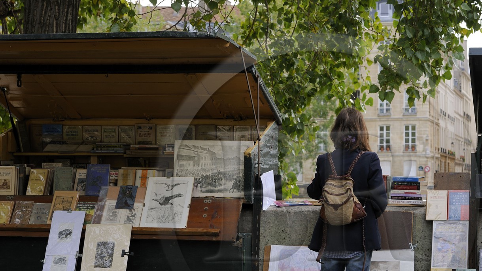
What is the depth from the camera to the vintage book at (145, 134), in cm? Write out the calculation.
Opposite edges: (145, 123), (145, 144)
Real size parallel to the image plane ≈ 15.5 cm
Size in pixels = 144 - 123 = 21 px
Focal length ≈ 1050 px
Depth = focal length * real size / size in pixels = 1050 * 15.5 / 21 = 775.0 cm
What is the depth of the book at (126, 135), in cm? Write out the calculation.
Opposite edges: (128, 125), (128, 144)
Real size parallel to the image plane ≈ 14.1 cm
Size in pixels = 144 - 125 = 19 px
Depth = focal length * real size / size in pixels = 1050 * 14.1 / 19 = 779.2 cm
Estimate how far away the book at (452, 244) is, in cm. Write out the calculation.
Opposite edges: (449, 220), (449, 268)
Real size parallel to the image plane ≈ 30.9 cm
Size in pixels = 268 - 220 = 48 px
Depth = focal length * real size / size in pixels = 1050 * 30.9 / 48 = 675.9 cm
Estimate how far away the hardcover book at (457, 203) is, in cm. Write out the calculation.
Opposite edges: (458, 190), (458, 220)
Real size parallel to the image plane ≈ 19.8 cm
Size in pixels = 220 - 190 = 30 px
Depth = focal length * real size / size in pixels = 1050 * 19.8 / 30 = 693.0 cm
